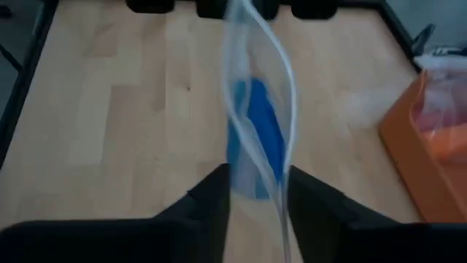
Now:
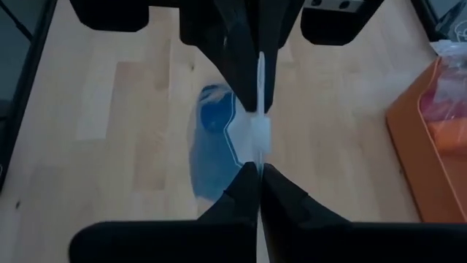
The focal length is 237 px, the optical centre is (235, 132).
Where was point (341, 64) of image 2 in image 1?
[331, 82]
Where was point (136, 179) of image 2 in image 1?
[134, 205]
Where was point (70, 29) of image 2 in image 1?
[62, 55]
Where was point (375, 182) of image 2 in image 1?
[377, 193]
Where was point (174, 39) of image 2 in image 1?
[169, 62]
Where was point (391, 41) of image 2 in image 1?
[374, 59]
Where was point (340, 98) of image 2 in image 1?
[334, 114]
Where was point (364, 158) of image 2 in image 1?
[363, 171]
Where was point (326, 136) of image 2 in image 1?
[325, 150]
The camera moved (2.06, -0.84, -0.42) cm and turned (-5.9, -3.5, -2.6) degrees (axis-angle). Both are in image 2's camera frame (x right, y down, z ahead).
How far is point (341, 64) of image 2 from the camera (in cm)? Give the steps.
Same point in image 1: (331, 82)
Lens distortion: small
With the camera's turn undone = (331, 82) rotated by (5.9, 3.5, 2.6) degrees = (354, 59)
Shift in x = 354 - 341 = 13 px
Pixels from centre = 354 - 235 = 119 px
Depth = (focal length × move right - pixels from centre × move ahead) / shift = (237 × 2.06 - 119 × (-0.42)) / 13 = (488.22 - (-49.98)) / 13 = 538.2 / 13 = 41.4 cm
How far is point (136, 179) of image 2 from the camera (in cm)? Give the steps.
Same point in image 1: (134, 205)
Lens distortion: small
With the camera's turn undone = (134, 205) rotated by (5.9, 3.5, 2.6) degrees = (150, 174)
Shift in x = 150 - 136 = 14 px
Pixels from centre = 150 - 235 = -85 px
Depth = (focal length × move right - pixels from centre × move ahead) / shift = (237 × 2.06 - (-85) × (-0.42)) / 14 = (488.22 - 35.7) / 14 = 452.52 / 14 = 32.3 cm
